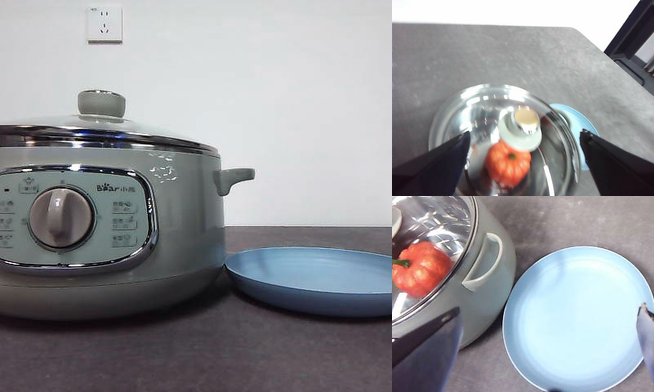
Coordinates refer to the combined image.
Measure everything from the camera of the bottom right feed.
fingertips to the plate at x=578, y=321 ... Right 1in, down 6in, forward 9in
